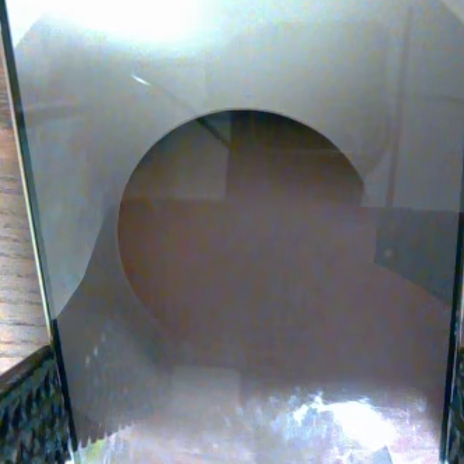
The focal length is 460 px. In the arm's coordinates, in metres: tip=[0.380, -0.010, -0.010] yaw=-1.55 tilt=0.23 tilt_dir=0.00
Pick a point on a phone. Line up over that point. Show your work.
Phone: at (243, 92)
Spot straight below the gripper: (263, 373)
Offset right in the picture: about -0.004 m
Offset up in the picture: about 0.057 m
Picture right, in the arm's axes = (cos(yaw), sin(yaw)) = (cos(-1.55), sin(-1.55)) = (0.021, -1.000)
Picture up, in the arm's axes = (-sin(yaw), cos(yaw)) = (1.000, 0.021)
Move = offset right * picture right + offset up * picture up = -0.004 * (0.021, -1.000) + 0.057 * (1.000, 0.021) = (0.057, 0.005) m
New position = tip + move = (0.380, -0.010) + (0.057, 0.005) = (0.437, -0.005) m
Length of the move = sqrt(0.057^2 + 0.005^2) = 0.057 m
Lined up before moving (within 0.02 m)? 0.057 >= 0.02, so no
